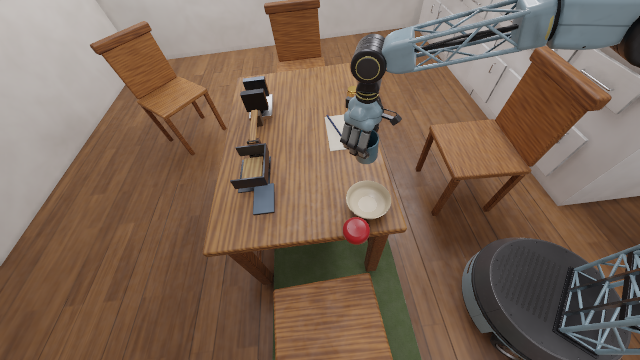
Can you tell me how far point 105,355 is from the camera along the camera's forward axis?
1.371 m

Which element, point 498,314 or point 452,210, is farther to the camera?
point 452,210

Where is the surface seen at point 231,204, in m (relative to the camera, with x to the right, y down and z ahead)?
(-0.386, 0.107, 1.043)

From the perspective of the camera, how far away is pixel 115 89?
2.994m

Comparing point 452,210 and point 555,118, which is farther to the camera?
point 452,210

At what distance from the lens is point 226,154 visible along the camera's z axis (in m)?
1.226

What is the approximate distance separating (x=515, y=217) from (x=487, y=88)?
1.214 metres

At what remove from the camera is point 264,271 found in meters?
1.371

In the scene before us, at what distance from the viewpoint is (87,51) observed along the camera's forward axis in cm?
267.7

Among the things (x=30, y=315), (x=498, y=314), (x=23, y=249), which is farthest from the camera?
(x=23, y=249)

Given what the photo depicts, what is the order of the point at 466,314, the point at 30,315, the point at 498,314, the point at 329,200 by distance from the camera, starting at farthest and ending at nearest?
1. the point at 30,315
2. the point at 466,314
3. the point at 498,314
4. the point at 329,200

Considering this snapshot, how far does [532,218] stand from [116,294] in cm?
282.7

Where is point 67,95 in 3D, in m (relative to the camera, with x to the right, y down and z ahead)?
(-2.531, -0.847, 2.397)

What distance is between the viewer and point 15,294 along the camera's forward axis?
1625mm

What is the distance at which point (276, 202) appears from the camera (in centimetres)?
103.0

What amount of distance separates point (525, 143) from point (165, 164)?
8.964 ft

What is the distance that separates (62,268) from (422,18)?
447.6 centimetres

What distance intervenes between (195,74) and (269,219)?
304.1 cm

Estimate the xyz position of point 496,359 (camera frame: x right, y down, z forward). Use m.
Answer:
(0.898, 0.913, 1.216)

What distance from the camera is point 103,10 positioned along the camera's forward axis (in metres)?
2.956

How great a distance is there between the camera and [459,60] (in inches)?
18.71

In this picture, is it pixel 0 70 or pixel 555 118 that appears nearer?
pixel 555 118

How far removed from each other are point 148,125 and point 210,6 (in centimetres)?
172.7
